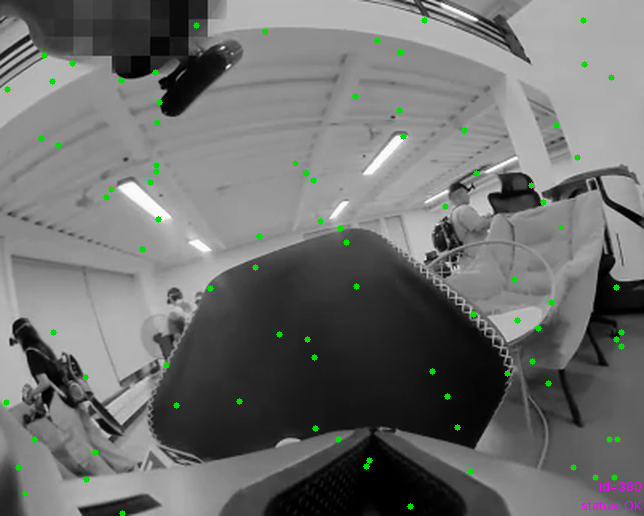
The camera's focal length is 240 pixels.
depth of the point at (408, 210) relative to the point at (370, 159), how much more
The point at (408, 210) is 4.9 feet farther back.
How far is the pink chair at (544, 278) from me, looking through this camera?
Roughly 2.7 feet.
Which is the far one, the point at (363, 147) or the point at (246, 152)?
The point at (363, 147) is more distant.
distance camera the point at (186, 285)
Somewhere near 16.6 feet.
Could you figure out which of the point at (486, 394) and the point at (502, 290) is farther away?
The point at (502, 290) is the more distant one.
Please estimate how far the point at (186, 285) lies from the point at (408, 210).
Roughly 17.2 feet in a straight line.
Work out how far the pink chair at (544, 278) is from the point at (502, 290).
roughly 0.7 feet
